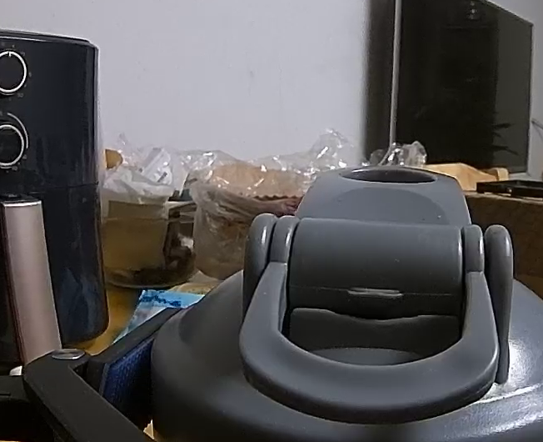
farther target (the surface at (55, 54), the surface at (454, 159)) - The surface at (454, 159)
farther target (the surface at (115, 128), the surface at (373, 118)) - The surface at (373, 118)
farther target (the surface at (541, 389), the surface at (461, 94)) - The surface at (461, 94)
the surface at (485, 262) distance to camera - 9.3 centimeters
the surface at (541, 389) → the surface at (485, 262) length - 2.2 centimeters
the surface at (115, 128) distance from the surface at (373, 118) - 77.1 centimeters
